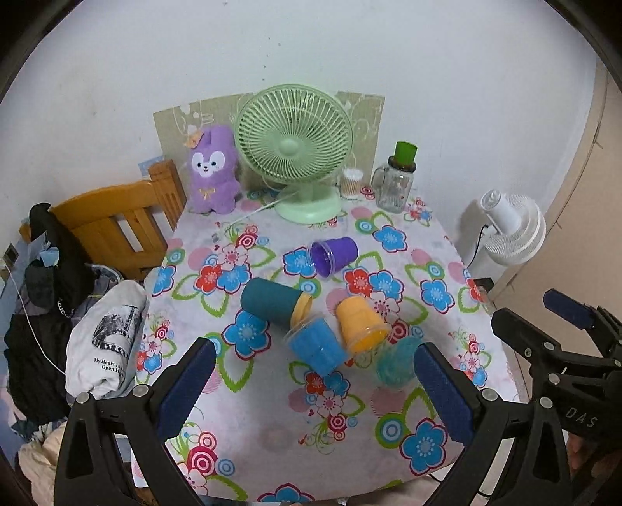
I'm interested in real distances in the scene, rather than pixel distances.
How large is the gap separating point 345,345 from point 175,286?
1.162 feet

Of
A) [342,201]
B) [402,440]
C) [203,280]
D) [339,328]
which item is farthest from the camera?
[342,201]

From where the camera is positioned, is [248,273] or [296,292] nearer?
[296,292]

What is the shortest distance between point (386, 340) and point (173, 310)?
0.399m

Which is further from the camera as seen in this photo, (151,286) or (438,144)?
(151,286)

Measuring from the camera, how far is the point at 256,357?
360 mm

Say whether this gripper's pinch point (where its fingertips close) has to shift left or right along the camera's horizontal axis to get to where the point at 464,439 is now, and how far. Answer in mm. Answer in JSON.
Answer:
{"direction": "right", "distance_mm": 54}

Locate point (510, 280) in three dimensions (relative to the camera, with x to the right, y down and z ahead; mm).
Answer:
(1217, 54, 1102)

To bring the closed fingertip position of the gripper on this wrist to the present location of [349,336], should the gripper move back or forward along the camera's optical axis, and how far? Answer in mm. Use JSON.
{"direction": "forward", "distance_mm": 205}

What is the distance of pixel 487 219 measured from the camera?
68.7 cm

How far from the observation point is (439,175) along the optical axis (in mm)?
677

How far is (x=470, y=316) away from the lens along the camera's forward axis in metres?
0.410

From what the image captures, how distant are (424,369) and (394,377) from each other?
0.775 ft

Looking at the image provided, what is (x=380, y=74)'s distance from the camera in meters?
0.426

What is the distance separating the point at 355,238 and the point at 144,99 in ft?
2.157

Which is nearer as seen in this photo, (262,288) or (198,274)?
(262,288)

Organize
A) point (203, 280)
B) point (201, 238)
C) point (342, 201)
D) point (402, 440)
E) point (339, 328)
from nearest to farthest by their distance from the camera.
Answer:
point (402, 440) < point (339, 328) < point (203, 280) < point (201, 238) < point (342, 201)

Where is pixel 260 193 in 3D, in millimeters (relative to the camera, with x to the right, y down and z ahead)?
(-148, -219, 641)

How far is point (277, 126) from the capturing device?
34.1cm

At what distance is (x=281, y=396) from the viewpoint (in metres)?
0.322

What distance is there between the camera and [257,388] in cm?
32.8

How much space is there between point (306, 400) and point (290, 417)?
37 millimetres

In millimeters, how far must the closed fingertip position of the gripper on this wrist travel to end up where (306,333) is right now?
196

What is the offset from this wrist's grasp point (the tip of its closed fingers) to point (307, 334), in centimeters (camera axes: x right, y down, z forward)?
(-0.7, 5.2, 18.9)

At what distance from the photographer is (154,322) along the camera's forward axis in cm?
38.0

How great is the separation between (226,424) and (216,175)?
0.519 meters

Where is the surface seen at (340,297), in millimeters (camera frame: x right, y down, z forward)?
(50, 48, 436)
